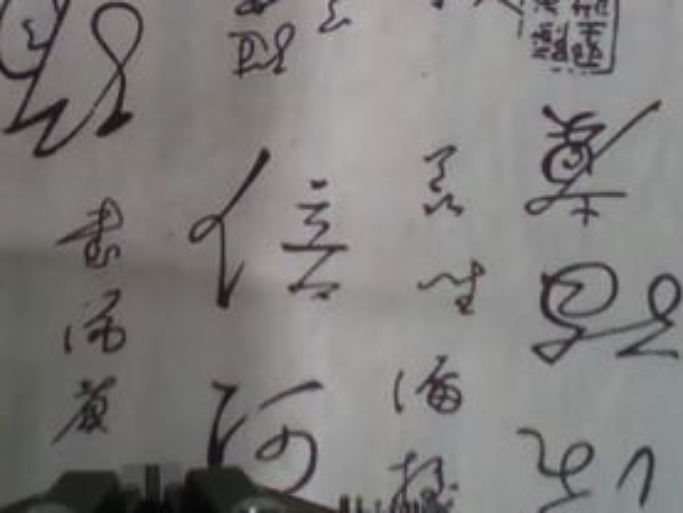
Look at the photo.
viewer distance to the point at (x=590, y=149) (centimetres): 33
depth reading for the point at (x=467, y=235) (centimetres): 32
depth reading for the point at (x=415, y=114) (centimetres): 32
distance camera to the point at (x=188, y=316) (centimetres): 31
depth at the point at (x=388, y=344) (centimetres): 32
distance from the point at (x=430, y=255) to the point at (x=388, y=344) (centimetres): 3
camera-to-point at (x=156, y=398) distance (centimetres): 31
